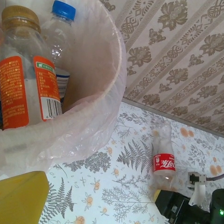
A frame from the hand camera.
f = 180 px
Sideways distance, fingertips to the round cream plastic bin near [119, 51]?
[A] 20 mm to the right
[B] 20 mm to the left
[B] 20 mm to the left

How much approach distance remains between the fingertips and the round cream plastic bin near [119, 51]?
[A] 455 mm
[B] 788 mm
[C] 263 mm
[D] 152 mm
[D] 152 mm

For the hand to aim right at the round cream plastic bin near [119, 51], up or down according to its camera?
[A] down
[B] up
[B] up

